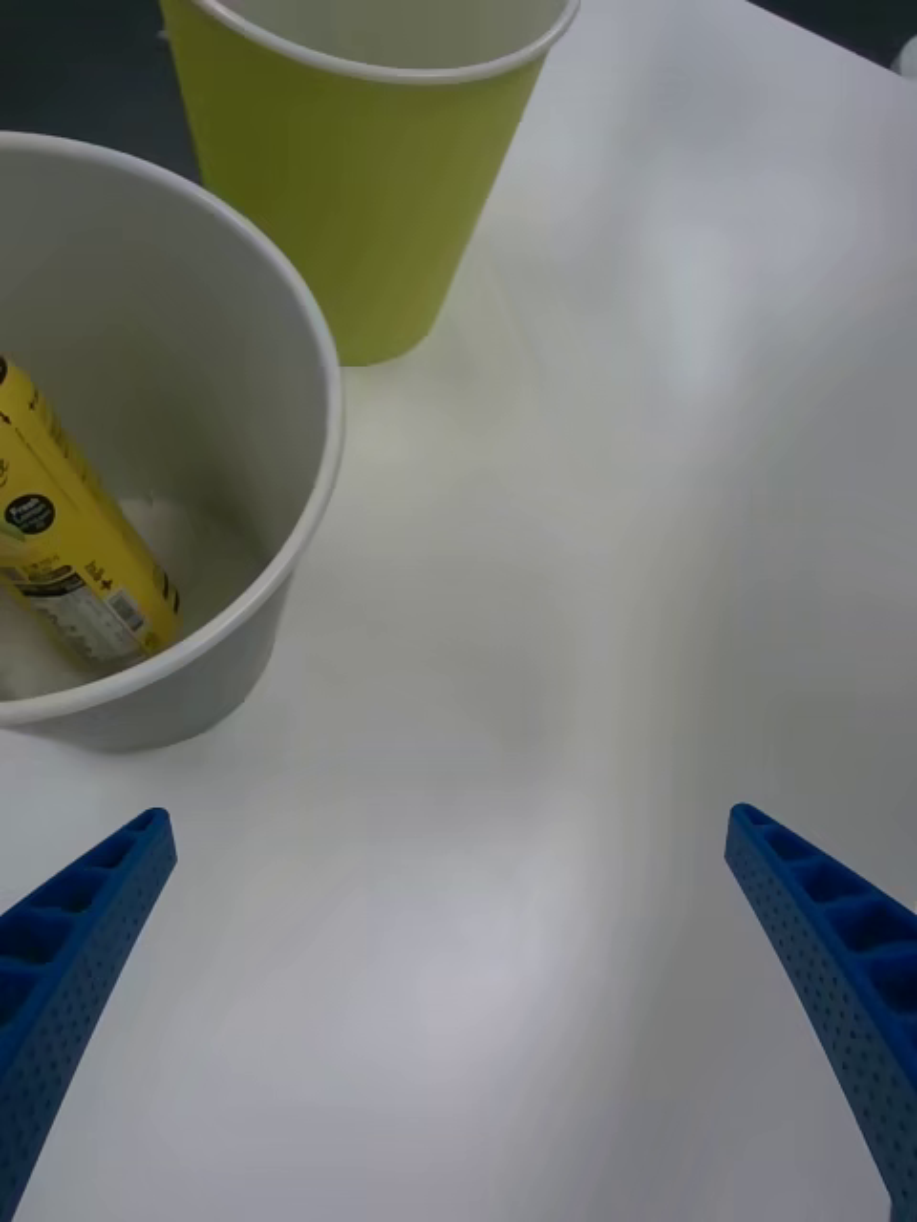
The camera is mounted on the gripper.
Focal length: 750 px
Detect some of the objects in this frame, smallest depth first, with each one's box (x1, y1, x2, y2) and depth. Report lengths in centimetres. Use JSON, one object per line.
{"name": "yellow carton", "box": [0, 357, 180, 668], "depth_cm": 33.3}
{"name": "yellow-green cup", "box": [160, 0, 579, 365], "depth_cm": 33.8}
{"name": "white cup", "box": [0, 134, 344, 750], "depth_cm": 34.6}

